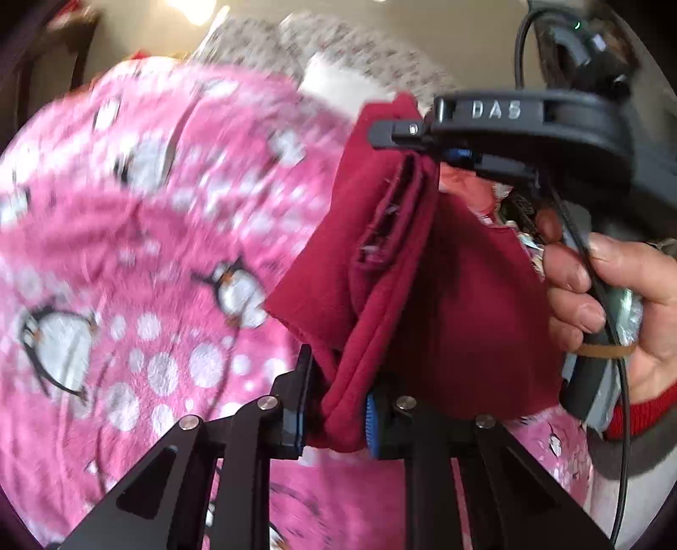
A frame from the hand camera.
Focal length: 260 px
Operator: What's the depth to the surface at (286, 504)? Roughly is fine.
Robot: 9 centimeters
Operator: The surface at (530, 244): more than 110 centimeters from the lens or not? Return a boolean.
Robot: false
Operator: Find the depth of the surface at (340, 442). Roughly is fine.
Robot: 8 centimeters
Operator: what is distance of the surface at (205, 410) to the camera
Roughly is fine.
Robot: 10 centimeters
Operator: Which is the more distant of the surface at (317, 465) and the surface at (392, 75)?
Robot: the surface at (392, 75)
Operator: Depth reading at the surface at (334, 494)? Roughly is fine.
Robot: 10 centimeters
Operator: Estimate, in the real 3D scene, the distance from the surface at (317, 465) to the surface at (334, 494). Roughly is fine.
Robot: 2 centimeters
